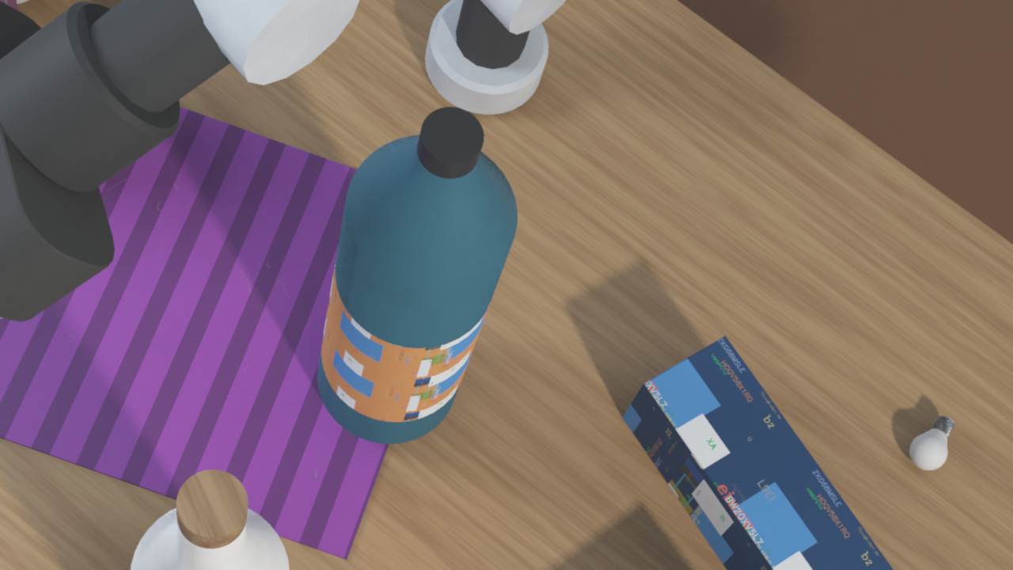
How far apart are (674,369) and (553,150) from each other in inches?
7.90

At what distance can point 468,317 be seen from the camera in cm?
92.9

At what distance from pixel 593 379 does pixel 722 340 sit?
9.2 centimetres

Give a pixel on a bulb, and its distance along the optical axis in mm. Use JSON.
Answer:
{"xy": [932, 445], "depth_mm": 1120}

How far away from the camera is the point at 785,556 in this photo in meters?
1.033

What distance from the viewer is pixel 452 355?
973 millimetres

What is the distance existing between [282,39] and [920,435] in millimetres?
578

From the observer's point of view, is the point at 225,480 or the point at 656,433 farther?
the point at 656,433

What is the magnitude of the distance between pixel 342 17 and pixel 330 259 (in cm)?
40.3

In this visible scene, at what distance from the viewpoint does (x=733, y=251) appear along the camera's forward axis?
1.183 metres

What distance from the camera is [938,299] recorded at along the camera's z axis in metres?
1.193

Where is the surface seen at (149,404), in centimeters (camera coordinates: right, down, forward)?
(-21.7, 7.2, 107.2)

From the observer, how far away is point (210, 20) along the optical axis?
2.350ft

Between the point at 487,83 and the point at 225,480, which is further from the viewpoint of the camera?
the point at 487,83

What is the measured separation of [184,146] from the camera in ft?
3.766

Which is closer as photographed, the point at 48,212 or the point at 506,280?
the point at 48,212

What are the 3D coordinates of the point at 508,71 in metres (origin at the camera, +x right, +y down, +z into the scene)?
(0.001, -0.142, 1.173)

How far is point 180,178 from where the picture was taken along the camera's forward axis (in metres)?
1.138
